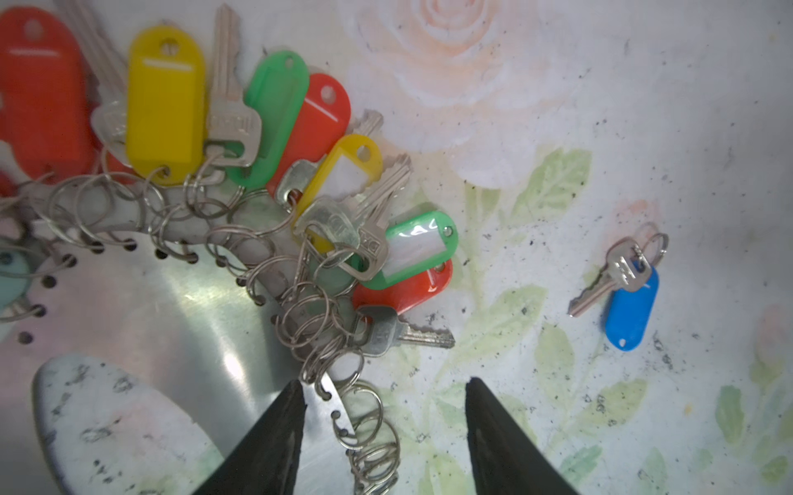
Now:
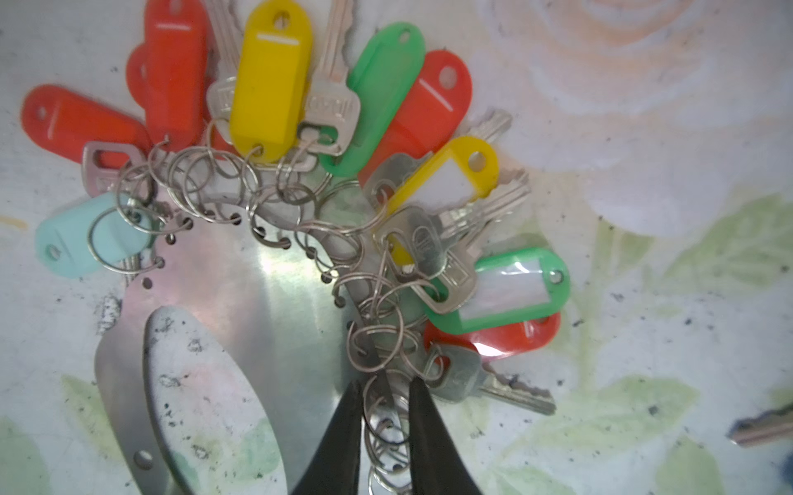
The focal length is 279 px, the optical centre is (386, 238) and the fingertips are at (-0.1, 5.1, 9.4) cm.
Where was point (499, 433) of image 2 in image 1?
[430, 364]
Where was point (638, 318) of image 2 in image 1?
[502, 248]
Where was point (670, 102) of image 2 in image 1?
[491, 94]
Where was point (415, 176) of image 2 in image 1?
[317, 175]
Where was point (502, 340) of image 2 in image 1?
[414, 290]
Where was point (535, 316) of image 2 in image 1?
[438, 263]
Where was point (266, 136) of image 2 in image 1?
[170, 157]
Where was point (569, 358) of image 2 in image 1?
[466, 290]
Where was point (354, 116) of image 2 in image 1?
[257, 130]
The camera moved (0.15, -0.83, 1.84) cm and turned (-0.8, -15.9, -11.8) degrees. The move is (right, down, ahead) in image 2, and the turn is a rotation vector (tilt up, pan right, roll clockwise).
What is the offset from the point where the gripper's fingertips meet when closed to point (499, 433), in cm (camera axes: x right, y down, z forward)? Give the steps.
Same point in image 1: (430, 364)
Lens distortion: small
Corrected for the turn = (430, 364) rotated by (0.8, 15.9, 11.8) degrees = (485, 383)
Disparity in y = 383 - 433 = -50 px
Pixels from centre = 383 - 238 = 145 px
Depth = (focal length * move down - pixels from centre * move ahead) / disparity = (279 * (-0.83) - 145 * 1.84) / (-50) = (-231.57 - 266.8) / (-50) = -498.37 / (-50) = 10.0 cm
Right of the camera ≈ 4.1 cm
Down from the camera ≈ 6.6 cm
Offset = (right, down, depth) - fingertips = (4.1, 6.6, 10.0) - (-0.1, 5.1, 9.4) = (4.2, 1.5, 0.6) cm
Between the fingers? maybe
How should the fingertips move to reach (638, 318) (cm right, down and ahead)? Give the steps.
Same point in image 1: (502, 248)
Lens distortion: small
Corrected for the turn = (502, 248) rotated by (0.8, 15.9, 11.8) degrees = (602, 282)
Disparity in x = 602 - 638 = -36 px
Pixels from centre = 602 - 386 = 216 px
Depth = (focal length * move right - pixels from centre * move ahead) / disparity = (279 * 0.15 - 216 * 1.84) / (-36) = (41.85 - 397.44) / (-36) = -355.59 / (-36) = 9.9 cm
Right of the camera = (x - centre x) * depth / focal length = (638 - 386) * 9.9 / 279 = 8.9 cm
Down from the camera = (y - centre y) * depth / focal length = (318 - 238) * 9.9 / 279 = 2.8 cm
Offset = (right, down, depth) - fingertips = (8.9, 2.8, 9.9) - (-0.1, 5.1, 9.4) = (9.0, -2.3, 0.5) cm
Between the fingers? no
